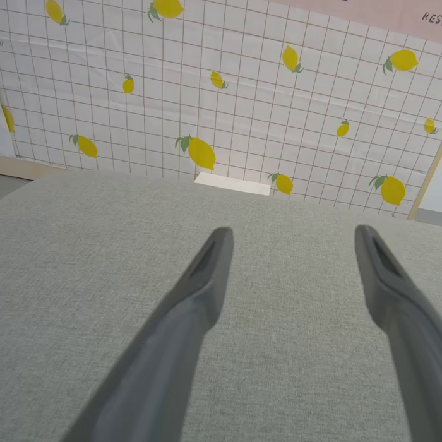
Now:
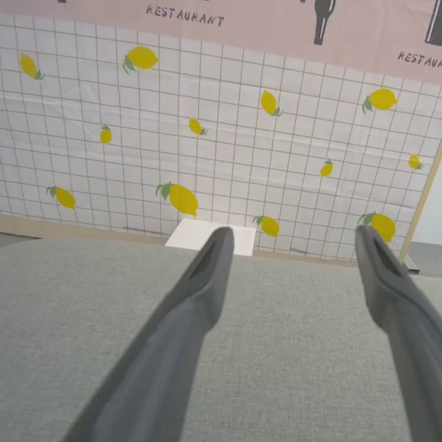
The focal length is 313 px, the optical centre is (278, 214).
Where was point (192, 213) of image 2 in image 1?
[210, 167]
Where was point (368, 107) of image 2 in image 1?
[388, 67]
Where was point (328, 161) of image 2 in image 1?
[344, 121]
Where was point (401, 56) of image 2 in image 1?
[425, 16]
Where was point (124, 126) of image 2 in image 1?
[147, 76]
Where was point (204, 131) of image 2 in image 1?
[225, 84]
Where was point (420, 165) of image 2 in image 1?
[434, 129]
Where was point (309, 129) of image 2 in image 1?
[328, 88]
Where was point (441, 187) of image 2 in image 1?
out of view
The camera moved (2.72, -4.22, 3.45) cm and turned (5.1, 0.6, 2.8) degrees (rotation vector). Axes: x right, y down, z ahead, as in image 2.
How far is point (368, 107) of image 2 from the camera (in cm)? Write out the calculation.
Same point in image 1: (388, 67)
Lens distortion: small
Without the rotation = (388, 67) rotated by (-5.1, -0.6, -2.8) degrees = (374, 95)
Parallax in y = 95 - 107 = -12 px
Pixels from centre = 95 - 214 = -119 px
Depth = (focal length * move down - pixels from centre * move ahead) / parallax = (313 * (-4.22) - (-119) * 3.45) / (-12) = (-1320.86 - (-410.55)) / (-12) = -910.31 / (-12) = 75.9 cm
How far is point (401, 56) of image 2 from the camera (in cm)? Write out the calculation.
Same point in image 1: (425, 16)
Lens distortion: small
Without the rotation = (425, 16) rotated by (-5.1, -0.6, -2.8) degrees = (405, 47)
Parallax in y = 47 - 56 = -9 px, too small to triangulate
Estimated depth ≈ 70.2 cm
